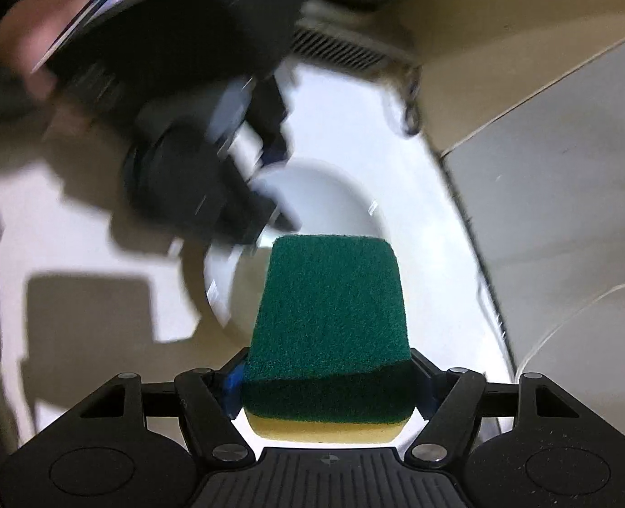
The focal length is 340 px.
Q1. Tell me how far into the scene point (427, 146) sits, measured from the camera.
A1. Roughly 457 mm.

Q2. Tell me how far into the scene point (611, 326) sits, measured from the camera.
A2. Roughly 278 mm.

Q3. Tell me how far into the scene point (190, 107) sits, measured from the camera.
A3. Roughly 114 mm.

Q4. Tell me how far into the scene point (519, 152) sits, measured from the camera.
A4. Roughly 353 mm.

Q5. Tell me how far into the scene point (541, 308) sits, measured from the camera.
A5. Roughly 358 mm.

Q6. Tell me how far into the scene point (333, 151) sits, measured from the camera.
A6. Roughly 344 mm.

